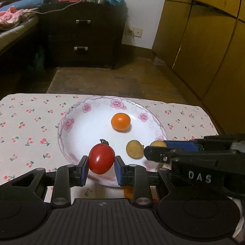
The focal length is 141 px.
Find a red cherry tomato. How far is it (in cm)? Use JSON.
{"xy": [101, 159], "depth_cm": 13.9}
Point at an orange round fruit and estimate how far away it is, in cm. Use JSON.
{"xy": [121, 122], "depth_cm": 24.8}
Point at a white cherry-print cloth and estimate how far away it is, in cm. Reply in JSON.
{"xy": [14, 128], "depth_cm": 23.8}
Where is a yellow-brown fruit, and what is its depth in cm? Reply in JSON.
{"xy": [134, 148], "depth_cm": 21.5}
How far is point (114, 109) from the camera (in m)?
0.290
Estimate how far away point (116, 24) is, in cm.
74.0
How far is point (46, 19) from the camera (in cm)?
64.0
